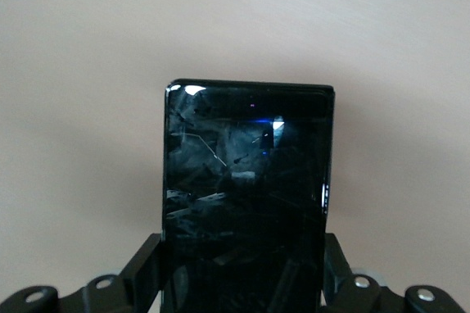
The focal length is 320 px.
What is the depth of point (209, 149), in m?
0.134
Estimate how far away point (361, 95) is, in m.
0.215
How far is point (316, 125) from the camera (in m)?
0.134
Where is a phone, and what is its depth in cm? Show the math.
Location: (249, 144)
Edges: (163, 198), (328, 201)
Span in the image = √((328 − 163)² + (201 − 198)²) = 165 px
True span ≈ 7.1 cm
Depth = focal length × true span ÷ span in the image = 320 × 7.1 ÷ 165 = 13.8 cm
